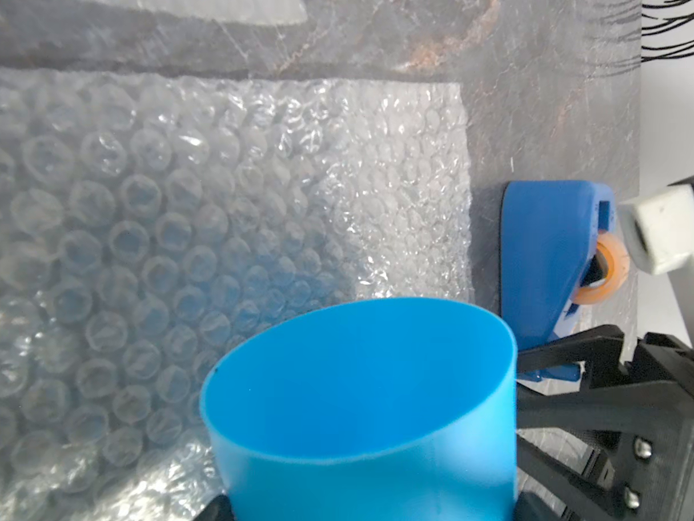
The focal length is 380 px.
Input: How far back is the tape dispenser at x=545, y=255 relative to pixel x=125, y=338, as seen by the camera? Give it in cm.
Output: 11.0 centimeters
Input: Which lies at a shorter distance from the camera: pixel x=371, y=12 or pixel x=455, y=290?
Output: Pixel x=371, y=12
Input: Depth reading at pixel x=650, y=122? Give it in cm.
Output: 47.4 centimeters
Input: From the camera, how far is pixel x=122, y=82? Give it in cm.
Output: 10.2 centimeters
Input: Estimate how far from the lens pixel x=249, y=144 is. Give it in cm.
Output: 12.4 centimeters
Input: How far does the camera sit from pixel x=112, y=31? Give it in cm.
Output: 10.0 centimeters
